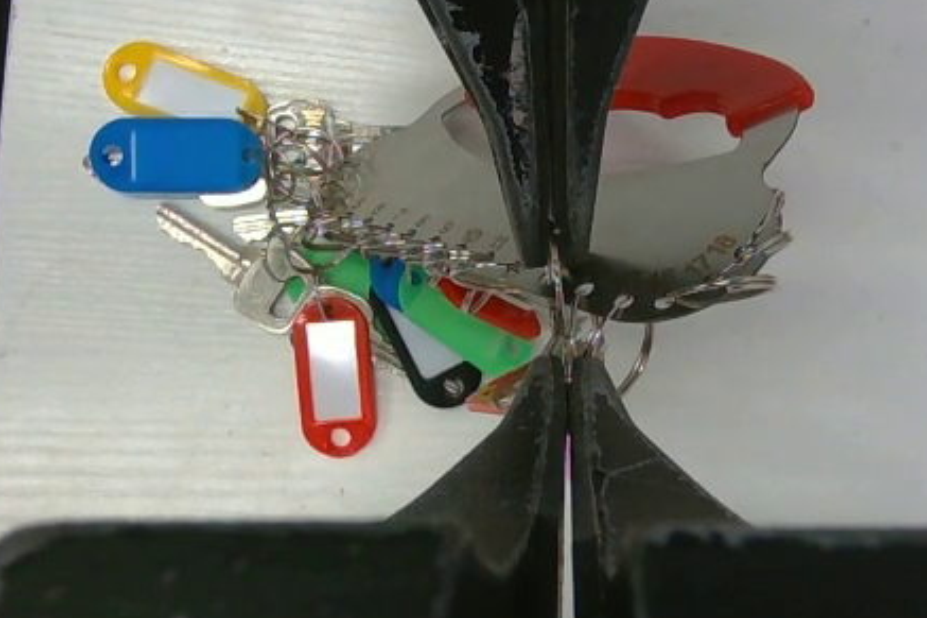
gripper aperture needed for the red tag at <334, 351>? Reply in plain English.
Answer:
22 mm, roughly.
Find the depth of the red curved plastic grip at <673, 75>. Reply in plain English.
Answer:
The camera is 195 mm from the red curved plastic grip at <673, 75>.
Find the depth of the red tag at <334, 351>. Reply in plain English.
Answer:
I'd estimate 248 mm.
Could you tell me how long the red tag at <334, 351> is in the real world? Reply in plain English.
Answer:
Roughly 49 mm at its longest.
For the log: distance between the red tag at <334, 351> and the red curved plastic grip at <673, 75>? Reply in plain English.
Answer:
Roughly 130 mm in a straight line.
